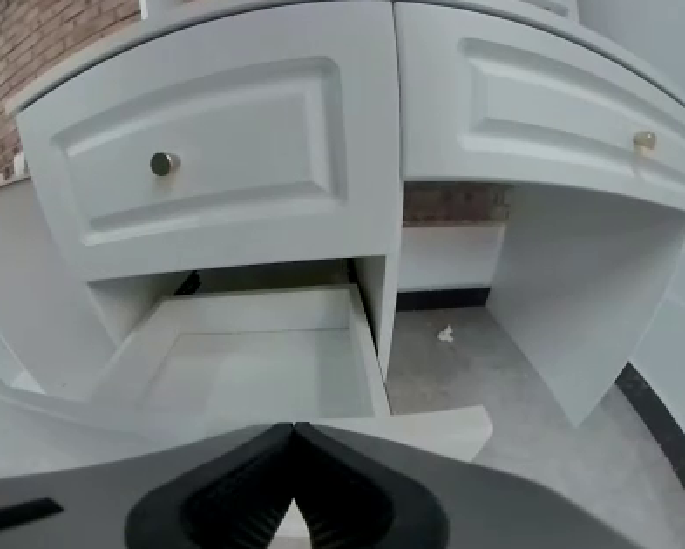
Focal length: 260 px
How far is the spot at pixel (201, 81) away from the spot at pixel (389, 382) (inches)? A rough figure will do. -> 31 inches
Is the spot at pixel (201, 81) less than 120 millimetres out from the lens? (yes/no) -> no
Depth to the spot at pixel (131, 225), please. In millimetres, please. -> 210 millimetres
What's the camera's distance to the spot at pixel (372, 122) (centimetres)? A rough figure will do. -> 20 centimetres
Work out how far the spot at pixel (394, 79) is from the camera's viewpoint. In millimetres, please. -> 182 millimetres
